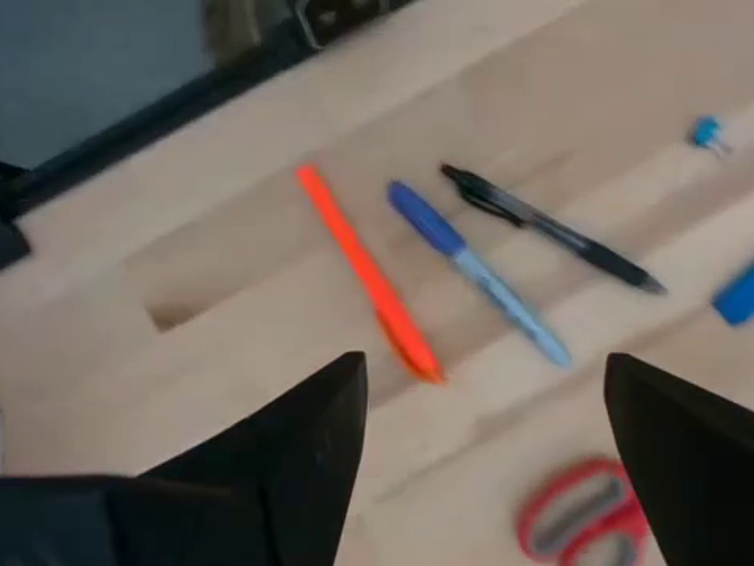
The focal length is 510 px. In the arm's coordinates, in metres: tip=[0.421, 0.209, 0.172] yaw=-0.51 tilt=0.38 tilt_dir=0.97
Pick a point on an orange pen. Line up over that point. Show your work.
Orange pen: pixel (402, 330)
Going straight down, the gripper lands at: (441, 322)
Error right in the image ≈ -0.021 m
Error up in the image ≈ -0.005 m
Image right, in the arm's axes = (cos(yaw), sin(yaw)) = (cos(-0.51), sin(-0.51)) = (0.873, -0.488)
Image up, in the arm's axes = (-sin(yaw), cos(yaw)) = (0.488, 0.873)
Move = error right * image right + error up * image up = -0.021 * (0.873, -0.488) + (-0.005) * (0.488, 0.873) = (-0.021, 0.006) m
Goal = tip + move = (0.421, 0.209) + (-0.021, 0.006) = (0.400, 0.215) m
Length of the move = sqrt((-0.021)^2 + 0.006^2) = 0.022 m
Lined up before moving (within 0.02 m)? 0.022 >= 0.02, so no
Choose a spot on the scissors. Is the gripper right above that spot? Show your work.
Scissors: pixel (583, 525)
Going straight down, the gripper lands at: (441, 322)
Error right in the image ≈ 0.083 m
Error up in the image ≈ -0.117 m
Image right, in the arm's axes = (cos(yaw), sin(yaw)) = (cos(-0.51), sin(-0.51)) = (0.873, -0.488)
Image up, in the arm's axes = (-sin(yaw), cos(yaw)) = (0.488, 0.873)
Move = error right * image right + error up * image up = 0.083 * (0.873, -0.488) + (-0.117) * (0.488, 0.873) = (0.015, -0.143) m
Goal = tip + move = (0.421, 0.209) + (0.015, -0.143) = (0.436, 0.066) m
Length of the move = sqrt(0.015^2 + (-0.143)^2) = 0.144 m
Lined up (within 0.02 m)? 0.144 >= 0.02, so no
